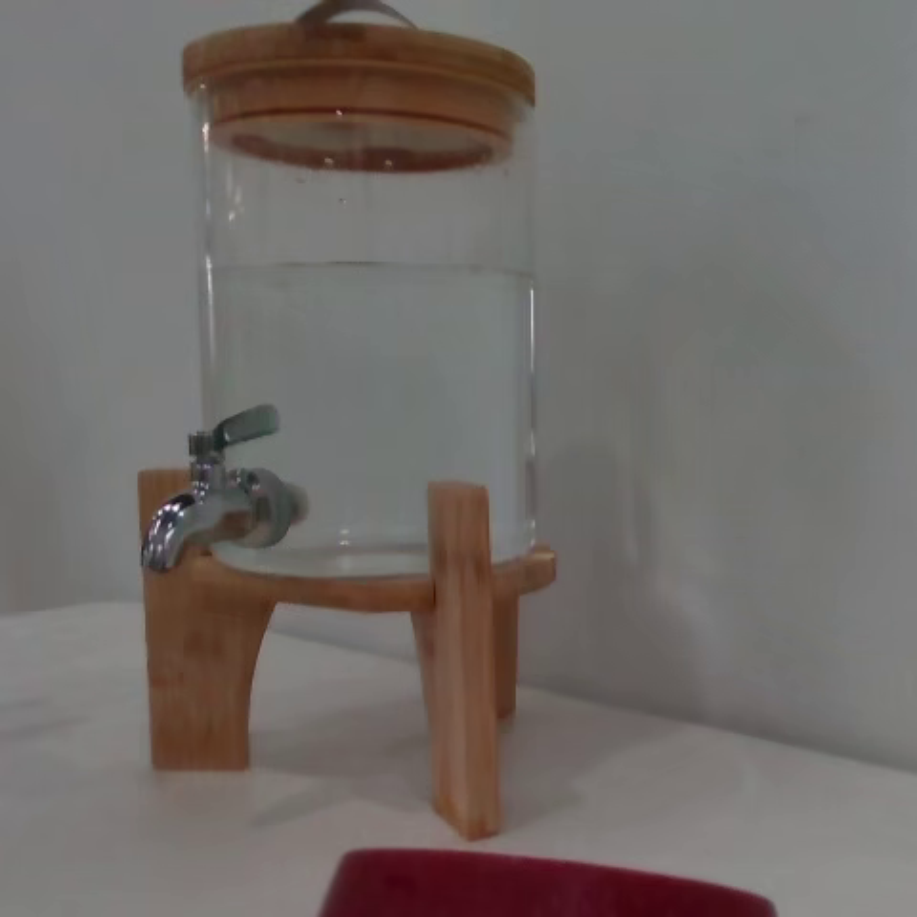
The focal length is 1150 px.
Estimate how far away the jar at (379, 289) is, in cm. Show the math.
Physical span ≈ 14.2 cm
Endpoints: (201, 289), (532, 289)
Apparent span = 532 − 201 = 331 px
Depth = focal length × physical span ÷ apparent span = 1150 × 14.2 ÷ 331 = 49.3 cm
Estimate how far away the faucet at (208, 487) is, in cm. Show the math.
Physical span ≈ 4.4 cm
Endpoints: (192, 435), (226, 540)
Apparent span = √((226 − 192)² + (540 − 435)²) = 110 px
Depth = focal length × physical span ÷ apparent span = 1150 × 4.4 ÷ 110 = 46.0 cm
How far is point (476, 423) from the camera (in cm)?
49.8
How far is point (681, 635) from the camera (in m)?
0.641
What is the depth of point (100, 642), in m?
0.809
